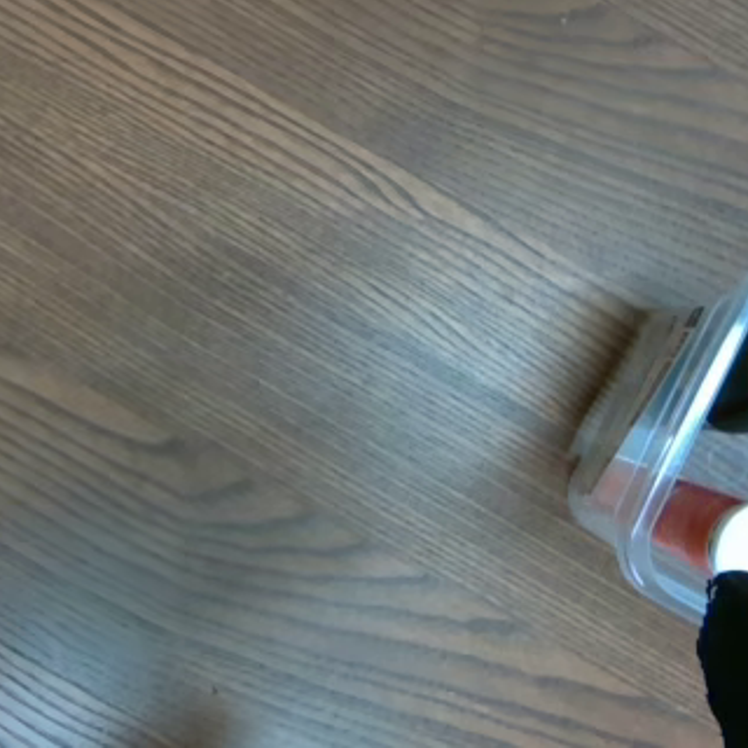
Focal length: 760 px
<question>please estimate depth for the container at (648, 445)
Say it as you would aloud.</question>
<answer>Twenty-seven centimetres.</answer>
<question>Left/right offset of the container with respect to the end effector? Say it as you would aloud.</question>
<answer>Eleven centimetres right.</answer>
